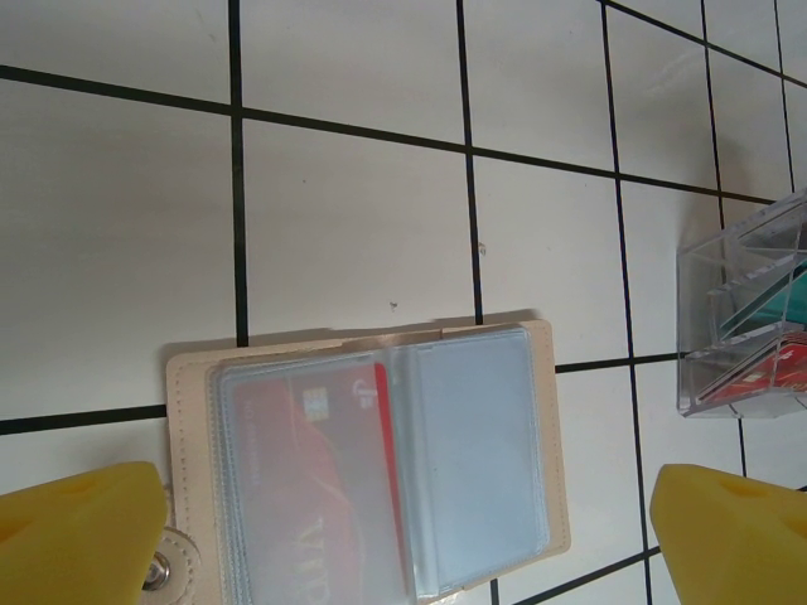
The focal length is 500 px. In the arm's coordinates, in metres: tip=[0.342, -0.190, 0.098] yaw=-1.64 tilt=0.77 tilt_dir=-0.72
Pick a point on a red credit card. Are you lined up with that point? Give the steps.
Red credit card: at (315, 479)
Where the gripper would land if lowered straight down: (279, 435)
Offset right in the picture: about 0.013 m
Offset up in the picture: about -0.015 m
Picture right, in the arm's axes = (cos(yaw), sin(yaw)) = (cos(-1.64), sin(-1.64)) = (-0.069, -0.998)
Picture up, in the arm's axes = (-sin(yaw), cos(yaw)) = (0.998, -0.069)
Move = offset right * picture right + offset up * picture up = 0.013 * (-0.069, -0.998) + (-0.015) * (0.998, -0.069) = (-0.016, -0.012) m
Target = tip + move = (0.342, -0.190) + (-0.016, -0.012) = (0.326, -0.202) m
Distance to move = sqrt((-0.016)^2 + (-0.012)^2) = 0.02000 m
Lined up (within 0.02 m)? 0.02000 >= 0.02, so no
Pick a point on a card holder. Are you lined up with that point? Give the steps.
Card holder: at (366, 466)
Where the gripper would land if lowered straight down: (279, 435)
Offset right in the picture: about 0.032 m
Offset up in the picture: about -0.013 m
Picture right, in the arm's axes = (cos(yaw), sin(yaw)) = (cos(-1.64), sin(-1.64)) = (-0.069, -0.998)
Picture up, in the arm's axes = (-sin(yaw), cos(yaw)) = (0.998, -0.069)
Move = offset right * picture right + offset up * picture up = 0.032 * (-0.069, -0.998) + (-0.013) * (0.998, -0.069) = (-0.015, -0.031) m
Target = tip + move = (0.342, -0.190) + (-0.015, -0.031) = (0.327, -0.221) m
Distance to move = sqrt((-0.015)^2 + (-0.031)^2) = 0.034 m
Lined up (within 0.02 m)? 0.034 >= 0.02, so no
